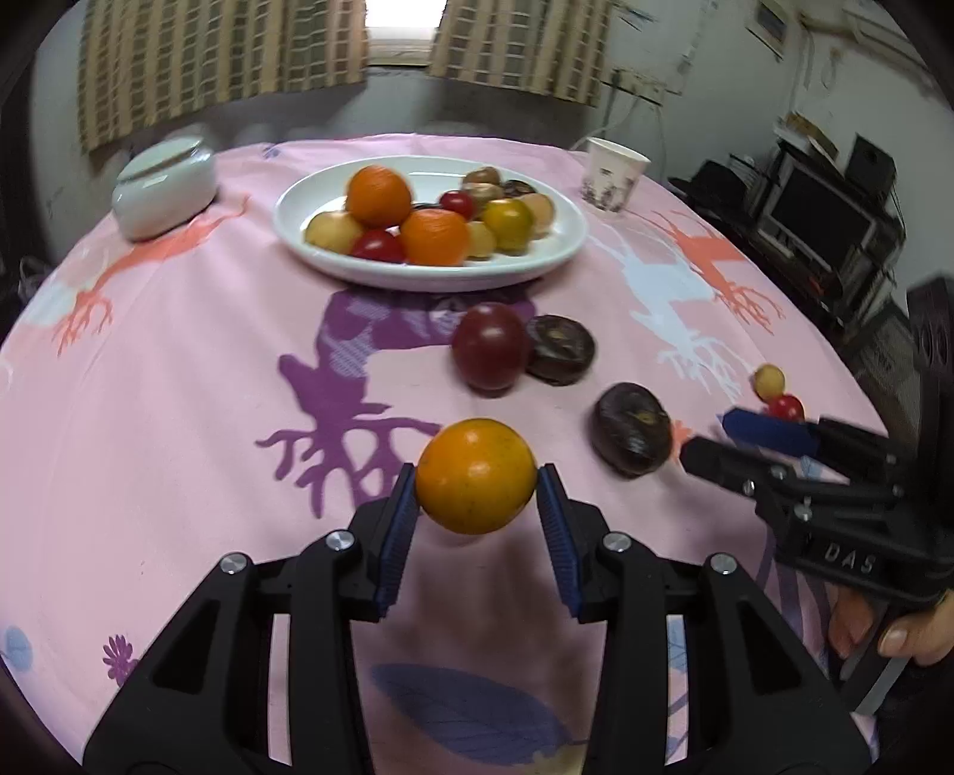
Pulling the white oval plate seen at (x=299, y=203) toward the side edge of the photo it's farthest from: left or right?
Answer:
right
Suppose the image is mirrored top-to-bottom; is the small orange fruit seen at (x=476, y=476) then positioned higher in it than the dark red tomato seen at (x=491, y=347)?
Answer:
yes
